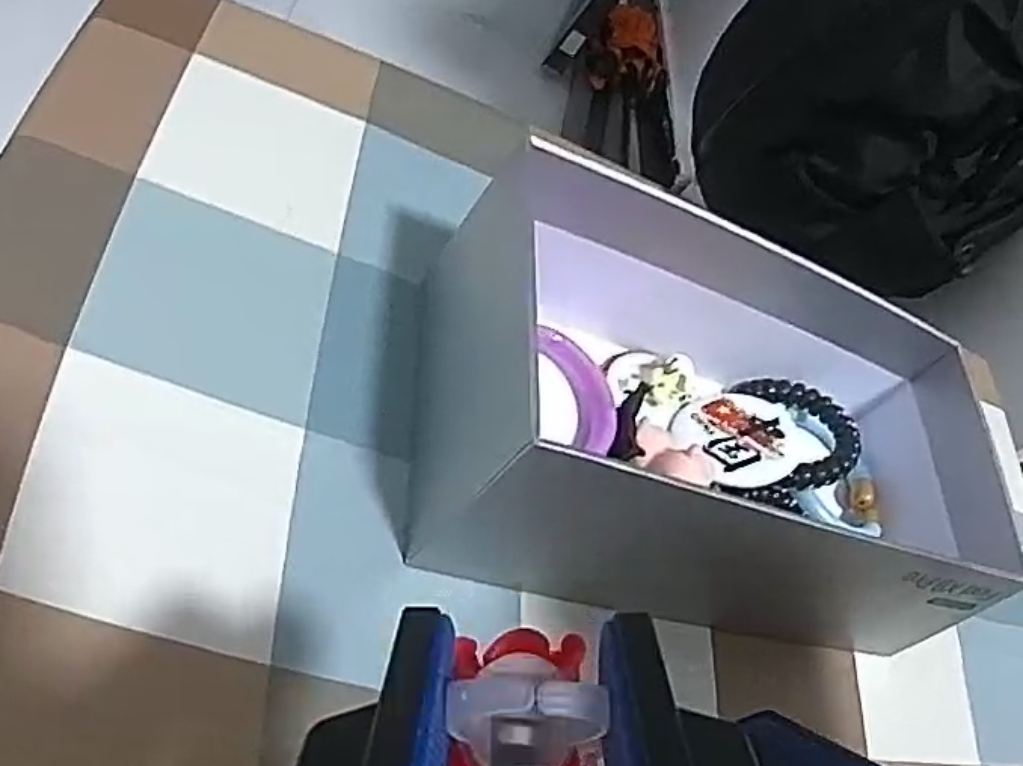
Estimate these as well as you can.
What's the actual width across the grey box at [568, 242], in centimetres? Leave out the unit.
11.4

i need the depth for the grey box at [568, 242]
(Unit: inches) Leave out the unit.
10.4

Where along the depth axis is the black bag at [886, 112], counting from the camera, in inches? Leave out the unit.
20.5

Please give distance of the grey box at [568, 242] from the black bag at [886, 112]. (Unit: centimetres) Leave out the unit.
35.9

